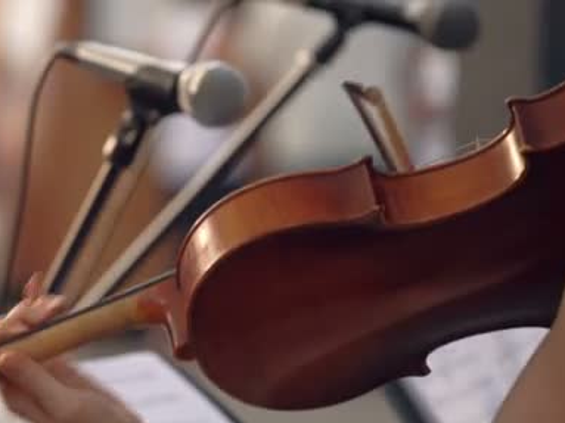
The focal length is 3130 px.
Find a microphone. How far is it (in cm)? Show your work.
Position in the image: (168, 81)
Endpoints: (59, 50), (245, 105)
Size in the image = sqrt((245 - 59)^2 + (105 - 50)^2) = 194 px
Physical size: about 16.0 cm
Distance from the camera = focal length * physical size / size in the image = 3130 * 16.0 / 194 = 258.1 cm
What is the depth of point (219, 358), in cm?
224.5
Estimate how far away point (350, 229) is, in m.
2.24
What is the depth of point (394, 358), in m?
2.29
